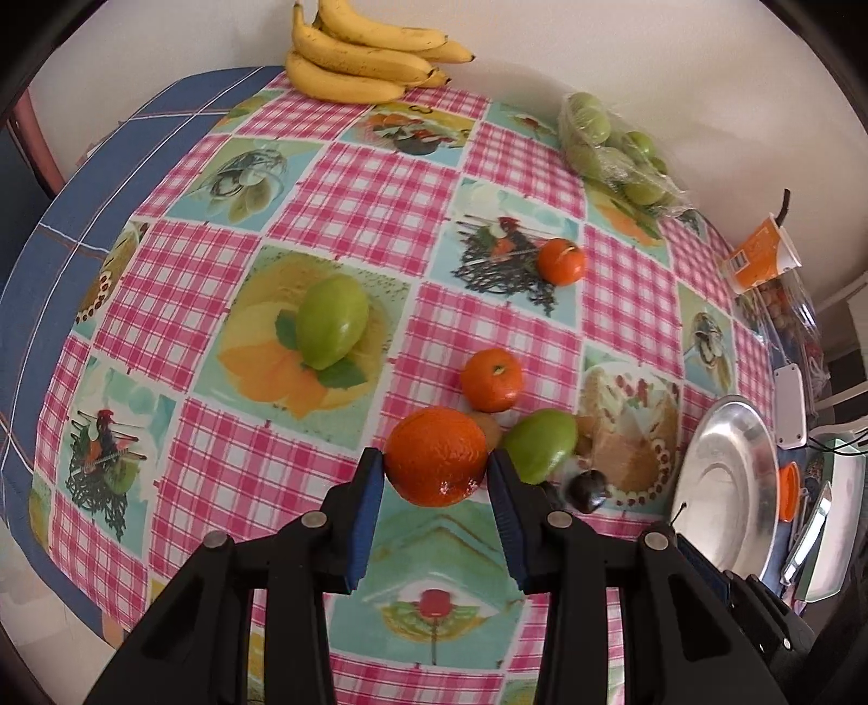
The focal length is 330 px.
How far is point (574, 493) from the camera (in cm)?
18.0
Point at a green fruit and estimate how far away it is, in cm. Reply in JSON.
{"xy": [332, 312], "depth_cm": 16.8}
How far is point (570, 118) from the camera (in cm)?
24.9
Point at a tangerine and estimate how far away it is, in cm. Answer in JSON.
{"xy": [435, 451], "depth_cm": 11.0}
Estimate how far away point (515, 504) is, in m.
0.082
